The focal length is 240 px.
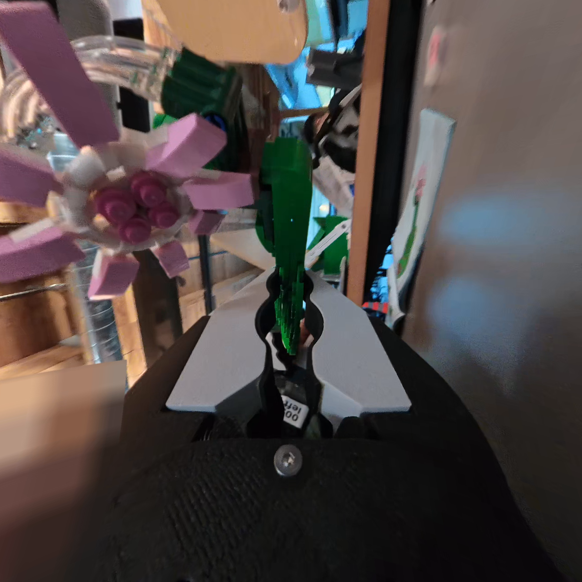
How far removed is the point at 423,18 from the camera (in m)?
0.327

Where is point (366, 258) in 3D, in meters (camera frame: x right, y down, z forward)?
(0.148, -0.063, 0.475)

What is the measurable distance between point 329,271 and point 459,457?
2.731 feet

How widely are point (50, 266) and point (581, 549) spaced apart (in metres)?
0.150

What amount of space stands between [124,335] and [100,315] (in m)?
0.574

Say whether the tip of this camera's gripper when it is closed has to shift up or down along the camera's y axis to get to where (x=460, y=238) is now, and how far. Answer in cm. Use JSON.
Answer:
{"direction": "up", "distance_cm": 2.0}

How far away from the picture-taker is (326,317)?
0.311 feet

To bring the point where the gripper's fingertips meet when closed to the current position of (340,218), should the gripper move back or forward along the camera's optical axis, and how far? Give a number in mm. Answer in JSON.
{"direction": "forward", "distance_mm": 672}

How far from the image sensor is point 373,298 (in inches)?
23.99

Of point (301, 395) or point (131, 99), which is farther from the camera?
point (131, 99)

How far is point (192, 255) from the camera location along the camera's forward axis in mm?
3968

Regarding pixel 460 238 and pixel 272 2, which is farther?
pixel 272 2

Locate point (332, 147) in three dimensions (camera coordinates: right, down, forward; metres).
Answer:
(0.097, -0.331, 0.564)

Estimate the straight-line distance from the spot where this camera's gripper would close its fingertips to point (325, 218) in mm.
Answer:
740

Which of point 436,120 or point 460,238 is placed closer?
point 460,238

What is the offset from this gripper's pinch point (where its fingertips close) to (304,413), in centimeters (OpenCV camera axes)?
(1.6, 15.8, 13.4)

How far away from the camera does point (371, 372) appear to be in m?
0.073

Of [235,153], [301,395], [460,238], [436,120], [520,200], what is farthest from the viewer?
[301,395]

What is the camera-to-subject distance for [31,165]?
51mm

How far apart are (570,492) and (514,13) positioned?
0.191 m

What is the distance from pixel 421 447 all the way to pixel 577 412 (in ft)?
0.164

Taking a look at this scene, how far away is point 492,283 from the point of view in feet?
0.373

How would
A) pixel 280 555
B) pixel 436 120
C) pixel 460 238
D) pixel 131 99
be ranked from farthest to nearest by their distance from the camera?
pixel 131 99 > pixel 436 120 > pixel 460 238 > pixel 280 555

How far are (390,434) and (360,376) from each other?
0.017 metres

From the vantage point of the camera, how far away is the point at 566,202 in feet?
0.248

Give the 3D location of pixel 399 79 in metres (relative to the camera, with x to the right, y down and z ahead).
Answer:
(0.177, -0.345, 0.397)

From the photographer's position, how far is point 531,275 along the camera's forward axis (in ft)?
0.290
